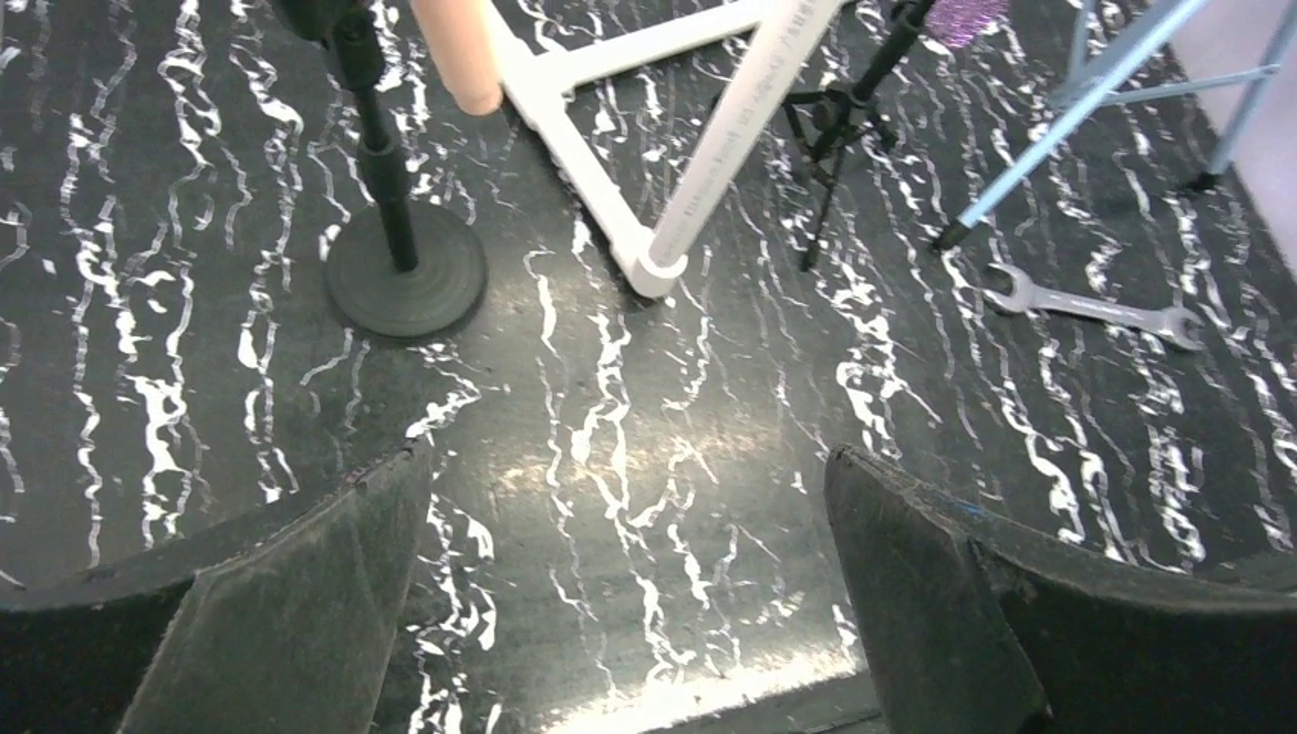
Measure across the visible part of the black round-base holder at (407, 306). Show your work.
Physical size ≈ 10.7 cm
Opposite edges: (327, 280), (486, 264)
Apparent size = √((486 - 327)² + (280 - 264)²) = 160 px
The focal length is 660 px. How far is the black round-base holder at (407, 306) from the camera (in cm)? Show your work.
Distance from the camera = focal length · physical size / apparent size = 660 · 10.7 / 160 = 44.1 cm
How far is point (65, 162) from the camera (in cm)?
44.0
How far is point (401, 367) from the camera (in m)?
0.45
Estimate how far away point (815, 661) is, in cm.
44.1
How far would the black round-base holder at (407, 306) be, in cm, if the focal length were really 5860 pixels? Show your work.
Distance from the camera = focal length · physical size / apparent size = 5860 · 10.7 / 160 = 391.9 cm
